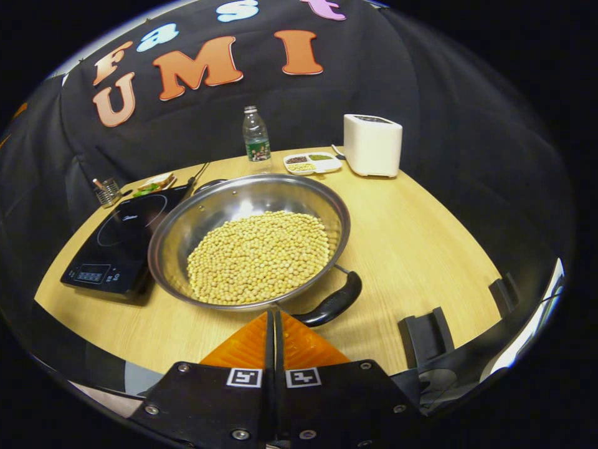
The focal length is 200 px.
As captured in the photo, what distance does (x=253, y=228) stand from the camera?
0.304 m

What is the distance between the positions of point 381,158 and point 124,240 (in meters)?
0.580

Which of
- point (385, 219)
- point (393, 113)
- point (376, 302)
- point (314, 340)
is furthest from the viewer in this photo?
point (393, 113)

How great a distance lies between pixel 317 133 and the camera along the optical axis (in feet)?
2.367

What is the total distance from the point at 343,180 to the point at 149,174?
823 millimetres

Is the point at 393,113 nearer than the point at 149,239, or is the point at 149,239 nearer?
the point at 149,239

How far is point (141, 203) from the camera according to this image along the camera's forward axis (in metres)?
0.366

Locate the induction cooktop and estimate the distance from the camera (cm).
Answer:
(125, 241), 25.1 cm

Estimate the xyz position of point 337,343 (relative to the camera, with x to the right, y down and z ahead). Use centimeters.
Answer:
(4.4, 13.5, 16.6)

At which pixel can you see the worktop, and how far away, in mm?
(420, 237), 291 mm

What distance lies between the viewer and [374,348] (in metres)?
0.156

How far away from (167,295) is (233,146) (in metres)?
0.693

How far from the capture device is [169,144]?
63.7 centimetres

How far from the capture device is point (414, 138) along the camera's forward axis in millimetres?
728

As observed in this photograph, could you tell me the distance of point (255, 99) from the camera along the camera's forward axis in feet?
1.976

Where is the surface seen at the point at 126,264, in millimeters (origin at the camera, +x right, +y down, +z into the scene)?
(-254, 67, 207)

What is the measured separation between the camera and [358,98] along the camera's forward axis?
627 mm

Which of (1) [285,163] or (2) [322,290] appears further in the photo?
(1) [285,163]

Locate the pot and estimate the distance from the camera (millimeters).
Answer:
[248, 241], 284 millimeters

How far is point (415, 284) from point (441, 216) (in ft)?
0.698
